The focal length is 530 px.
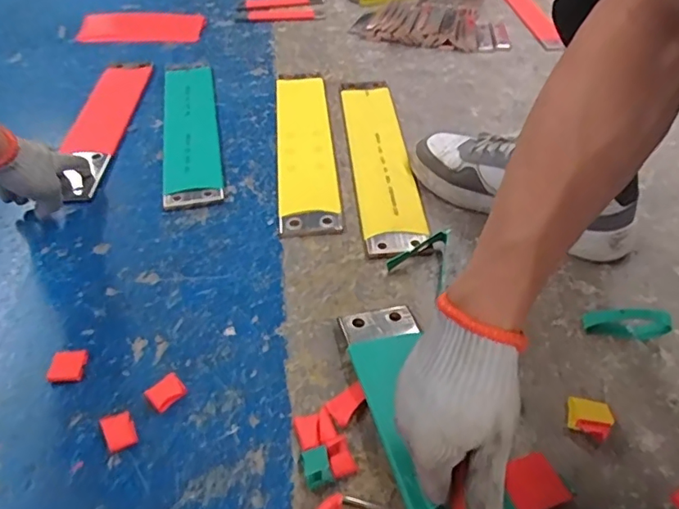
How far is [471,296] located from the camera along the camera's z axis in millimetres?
357

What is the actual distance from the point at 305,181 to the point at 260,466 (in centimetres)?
38.3

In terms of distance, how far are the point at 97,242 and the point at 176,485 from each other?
1.063 feet

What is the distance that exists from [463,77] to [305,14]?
0.401m

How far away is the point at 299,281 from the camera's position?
0.602 metres

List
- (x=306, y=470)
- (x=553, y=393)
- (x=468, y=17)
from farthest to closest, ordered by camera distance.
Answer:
(x=468, y=17) → (x=553, y=393) → (x=306, y=470)

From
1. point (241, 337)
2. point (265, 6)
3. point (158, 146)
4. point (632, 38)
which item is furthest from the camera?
point (265, 6)

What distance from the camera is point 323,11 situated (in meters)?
1.132

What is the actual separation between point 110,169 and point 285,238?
0.943 ft

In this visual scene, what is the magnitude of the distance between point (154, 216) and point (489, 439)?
1.646 feet

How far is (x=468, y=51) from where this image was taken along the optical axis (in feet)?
3.182

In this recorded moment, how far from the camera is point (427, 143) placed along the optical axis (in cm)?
69.8

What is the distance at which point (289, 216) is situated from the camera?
66.4cm

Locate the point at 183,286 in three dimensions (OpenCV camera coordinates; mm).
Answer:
(-175, 35, 596)

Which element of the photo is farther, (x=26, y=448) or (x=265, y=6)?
(x=265, y=6)

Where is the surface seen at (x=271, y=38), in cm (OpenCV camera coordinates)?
(-13.5, -42.9, 105.8)

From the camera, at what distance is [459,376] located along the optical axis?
0.345m

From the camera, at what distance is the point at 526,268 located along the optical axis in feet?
1.123

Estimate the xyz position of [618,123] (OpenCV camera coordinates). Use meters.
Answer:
(0.176, -0.082, 0.336)

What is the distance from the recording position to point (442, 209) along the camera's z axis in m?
0.686

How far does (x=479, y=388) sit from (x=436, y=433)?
0.041 meters

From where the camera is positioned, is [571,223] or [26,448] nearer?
[571,223]

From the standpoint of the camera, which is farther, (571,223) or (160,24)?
(160,24)
